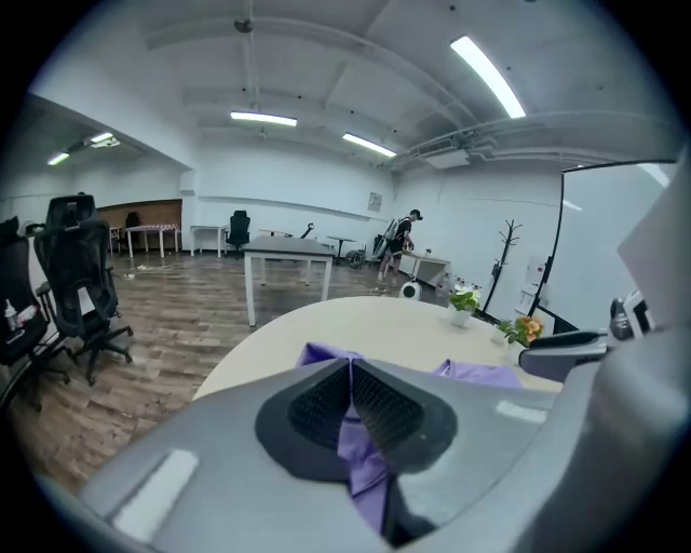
**Question:** Which lies at a shorter distance from the camera: point 382,307 or point 370,358? Use a full sentence.
**Answer:** Comparing point 382,307 with point 370,358, the nearer to the camera is point 370,358.

**Question:** Checking: how far is point 284,220 from my camera right now? Use a full sentence.
**Answer:** Relative to the camera, point 284,220 sits at a depth of 4.064 m.

**Question:** How much greater is the camera distance to point 209,251 than to point 475,372? Use a full sentence.
**Answer:** Depth-wise, point 209,251 exceeds point 475,372 by 3.305 m.

**Question:** I want the one farther from the camera, point 276,372 or point 303,293. Use a full sentence.
**Answer:** Of point 276,372 and point 303,293, the one farther from the camera is point 303,293.

**Question:** What's the as-the-crow-flies distance from point 370,358 to point 276,372? Use a full sentence.
**Answer:** The 3D distance between point 370,358 and point 276,372 comes to 0.193 m.

